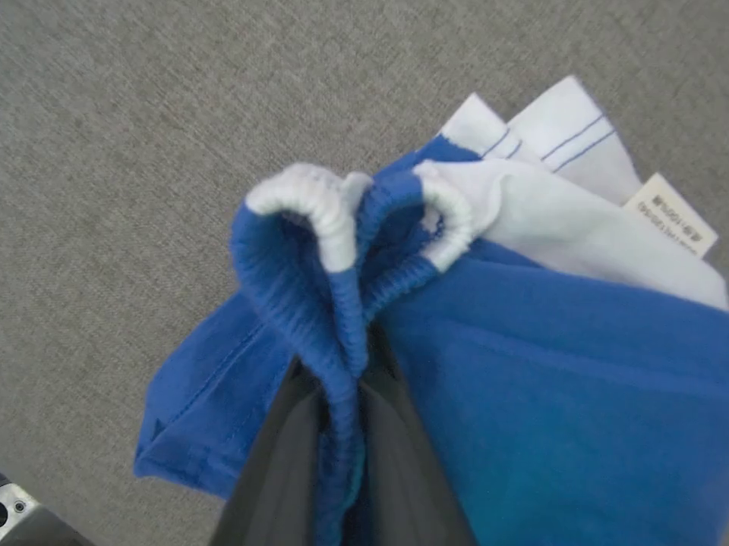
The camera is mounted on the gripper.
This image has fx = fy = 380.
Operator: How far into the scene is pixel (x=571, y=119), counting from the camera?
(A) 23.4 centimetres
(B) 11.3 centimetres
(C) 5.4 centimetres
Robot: (B) 11.3 centimetres
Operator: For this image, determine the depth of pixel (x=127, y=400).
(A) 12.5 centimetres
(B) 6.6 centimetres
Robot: (A) 12.5 centimetres
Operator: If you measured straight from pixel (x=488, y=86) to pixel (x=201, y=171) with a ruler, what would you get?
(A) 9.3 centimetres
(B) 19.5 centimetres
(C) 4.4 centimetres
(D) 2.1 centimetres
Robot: (A) 9.3 centimetres
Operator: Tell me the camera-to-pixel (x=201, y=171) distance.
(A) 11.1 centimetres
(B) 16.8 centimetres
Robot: (A) 11.1 centimetres
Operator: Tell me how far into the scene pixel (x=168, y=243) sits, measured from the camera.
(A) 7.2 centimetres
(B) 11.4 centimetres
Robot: (B) 11.4 centimetres
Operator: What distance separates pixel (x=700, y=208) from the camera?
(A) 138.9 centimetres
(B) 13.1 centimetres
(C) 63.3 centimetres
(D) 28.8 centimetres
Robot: (B) 13.1 centimetres
